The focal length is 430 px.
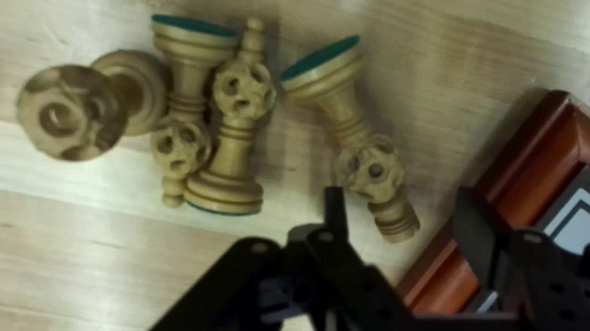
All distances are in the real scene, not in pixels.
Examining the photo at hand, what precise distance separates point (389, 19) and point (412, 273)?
10.5 cm

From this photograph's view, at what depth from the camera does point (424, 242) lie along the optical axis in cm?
18.0

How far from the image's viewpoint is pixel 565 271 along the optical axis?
0.098m

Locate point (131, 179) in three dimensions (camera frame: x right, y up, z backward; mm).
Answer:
(-64, -6, -172)

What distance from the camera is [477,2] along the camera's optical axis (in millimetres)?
155

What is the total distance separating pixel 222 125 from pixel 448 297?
0.112m

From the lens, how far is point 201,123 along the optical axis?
0.501 ft

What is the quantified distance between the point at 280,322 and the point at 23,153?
4.73 inches

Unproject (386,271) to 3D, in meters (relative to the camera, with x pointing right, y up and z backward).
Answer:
(0.040, -0.046, -0.183)

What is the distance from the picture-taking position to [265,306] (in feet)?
0.376

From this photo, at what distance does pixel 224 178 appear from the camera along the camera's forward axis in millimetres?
152

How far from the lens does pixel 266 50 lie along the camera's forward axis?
0.513 feet

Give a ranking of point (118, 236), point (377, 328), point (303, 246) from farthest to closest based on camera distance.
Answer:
1. point (118, 236)
2. point (303, 246)
3. point (377, 328)

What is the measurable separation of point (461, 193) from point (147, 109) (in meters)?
0.118

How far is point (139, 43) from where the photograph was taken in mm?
158

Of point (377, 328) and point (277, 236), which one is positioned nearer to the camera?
point (377, 328)

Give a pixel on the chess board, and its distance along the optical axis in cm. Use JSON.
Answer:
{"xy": [513, 202], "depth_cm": 16.1}

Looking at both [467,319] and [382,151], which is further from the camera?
[382,151]
